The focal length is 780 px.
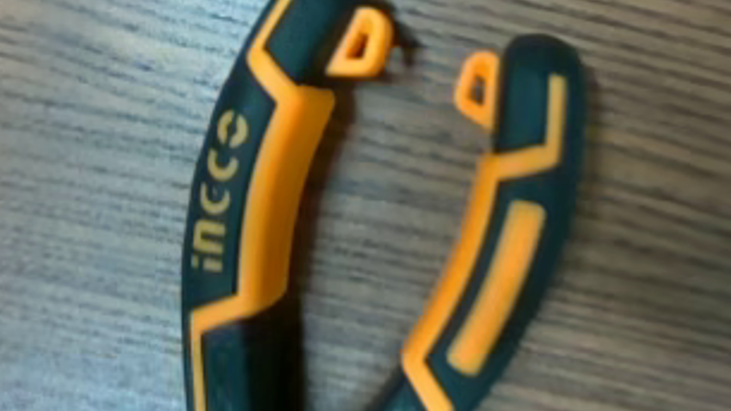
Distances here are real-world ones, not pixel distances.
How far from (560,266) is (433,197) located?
25 millimetres

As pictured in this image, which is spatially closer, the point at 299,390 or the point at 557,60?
the point at 557,60

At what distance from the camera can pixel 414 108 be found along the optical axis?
0.133m

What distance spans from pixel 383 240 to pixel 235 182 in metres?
0.032

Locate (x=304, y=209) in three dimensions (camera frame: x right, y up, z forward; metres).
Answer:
(-0.011, -0.001, 0.138)

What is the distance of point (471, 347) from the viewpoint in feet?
0.377

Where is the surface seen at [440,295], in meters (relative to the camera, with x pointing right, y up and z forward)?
(0.011, -0.013, 0.117)

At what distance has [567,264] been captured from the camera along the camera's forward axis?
13.3cm

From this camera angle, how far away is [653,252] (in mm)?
130

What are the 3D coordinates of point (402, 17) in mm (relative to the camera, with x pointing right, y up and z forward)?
(6, 32, 131)

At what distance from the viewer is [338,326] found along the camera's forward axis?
0.140m

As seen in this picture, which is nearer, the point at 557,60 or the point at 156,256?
the point at 557,60

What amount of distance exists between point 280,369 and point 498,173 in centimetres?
5.0

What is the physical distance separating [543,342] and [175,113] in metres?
0.076

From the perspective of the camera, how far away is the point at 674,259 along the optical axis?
0.130 metres

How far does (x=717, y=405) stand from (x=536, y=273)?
0.047 m

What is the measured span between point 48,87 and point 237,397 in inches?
2.63

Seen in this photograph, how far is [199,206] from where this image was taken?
0.392 ft

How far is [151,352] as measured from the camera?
0.476ft

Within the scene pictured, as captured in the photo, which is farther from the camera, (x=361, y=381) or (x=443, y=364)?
(x=361, y=381)

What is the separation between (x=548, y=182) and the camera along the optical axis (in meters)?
0.110
